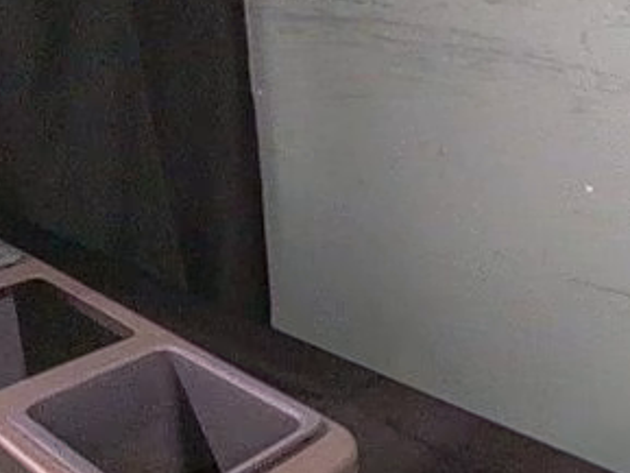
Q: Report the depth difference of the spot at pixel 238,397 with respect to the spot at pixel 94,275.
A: -0.477 m
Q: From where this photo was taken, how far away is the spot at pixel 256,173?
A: 0.987 m
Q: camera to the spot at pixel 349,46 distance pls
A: 0.866 m
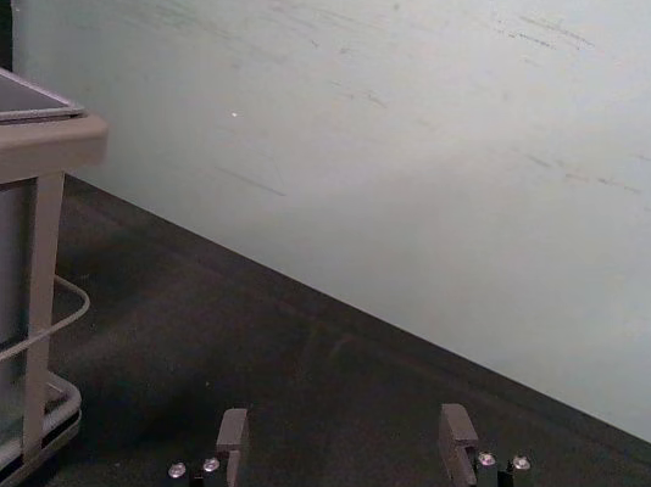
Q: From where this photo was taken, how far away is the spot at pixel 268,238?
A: 0.776 m
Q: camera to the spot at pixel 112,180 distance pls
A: 0.822 m
